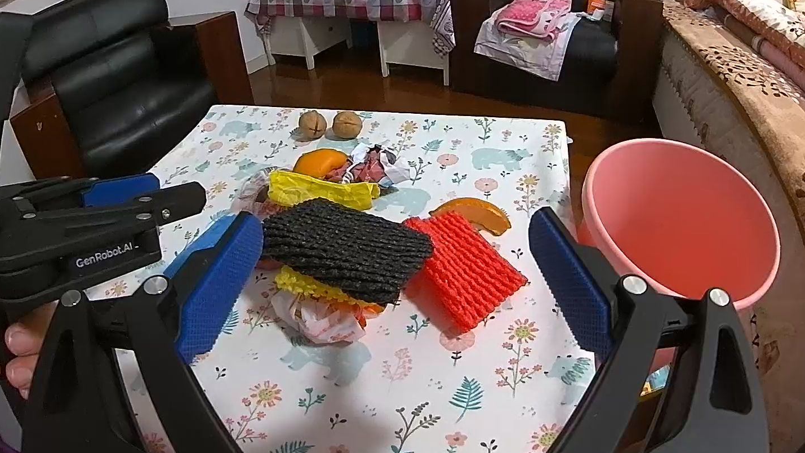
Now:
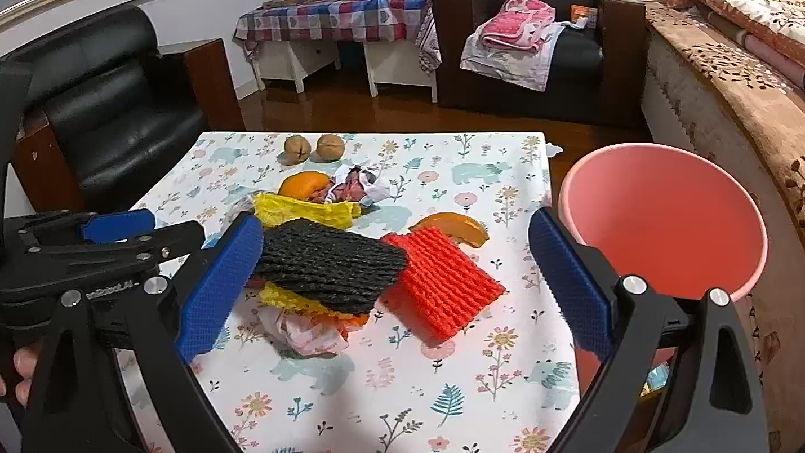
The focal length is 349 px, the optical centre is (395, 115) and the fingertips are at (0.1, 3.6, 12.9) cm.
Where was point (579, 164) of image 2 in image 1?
[602, 156]
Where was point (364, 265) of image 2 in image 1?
[389, 250]
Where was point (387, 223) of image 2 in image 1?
[406, 206]
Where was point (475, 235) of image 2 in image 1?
[496, 222]
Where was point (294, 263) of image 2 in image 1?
[315, 247]
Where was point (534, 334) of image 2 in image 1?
[555, 328]
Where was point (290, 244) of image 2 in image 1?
[309, 226]
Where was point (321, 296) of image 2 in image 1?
[345, 283]
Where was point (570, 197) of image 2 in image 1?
[594, 188]
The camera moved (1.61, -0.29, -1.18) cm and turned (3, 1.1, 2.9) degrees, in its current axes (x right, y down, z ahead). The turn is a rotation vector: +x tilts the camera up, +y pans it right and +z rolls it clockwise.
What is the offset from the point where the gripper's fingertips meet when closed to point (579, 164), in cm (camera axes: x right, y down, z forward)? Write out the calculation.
Same point in image 1: (602, 156)
Lens distortion: too large to triangulate
Estimated depth ≈ 30.3 cm
Right of the camera ≈ 17.9 cm
Down from the camera ≈ 4.8 cm
From the fingertips = (right, down, depth) - fingertips = (17.9, 4.8, 30.3) - (0.1, 3.6, 12.9) = (17.8, 1.2, 17.4) cm
Between the fingers? no
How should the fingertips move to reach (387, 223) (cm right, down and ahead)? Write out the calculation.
Same point in image 1: (406, 206)
Lens distortion: small
With the camera's turn undone = (406, 206) rotated by (-3, -1.1, -2.9) degrees = (405, 225)
Disparity in x = 405 - 387 = 18 px
Pixels from centre = 405 - 395 = 10 px
Depth = (focal length · move right - pixels from centre · move ahead) / disparity = (349 · 1.61 - 10 · (-1.18)) / 18 = (561.89 - (-11.8)) / 18 = 573.69 / 18 = 31.9 cm
Right of the camera ≈ -0.7 cm
Down from the camera ≈ 10.2 cm
From the fingertips = (right, down, depth) - fingertips = (-0.7, 10.2, 31.9) - (0.1, 3.6, 12.9) = (-0.8, 6.6, 19.0) cm
Between the fingers? no
